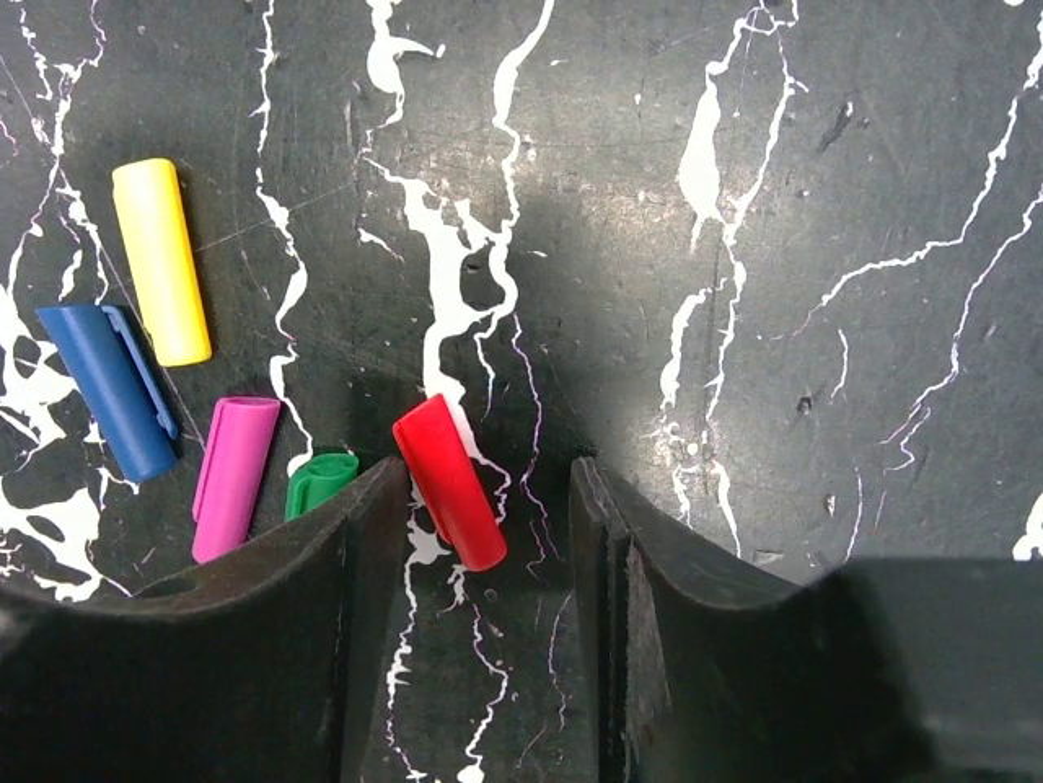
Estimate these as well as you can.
### Image-space vertical direction needed to move the green cap at <323, 473> onto the yellow cap at <147, 194>: up or down?
Up

### one word, left or right: which side of the green cap at <323, 473> is the blue cap at <92, 335> on in the picture?
Left

### Hey, the place where the purple cap at <245, 420> is: how would the blue cap at <92, 335> have to move to get there, in the camera's left/right, up/down and forward/back?
0.032 m to the right, 0.018 m down, 0.004 m forward

### Imagine someone sliding the red pen cap at <426, 433> over to the yellow cap at <147, 194>. Right or left, in the image?
Left

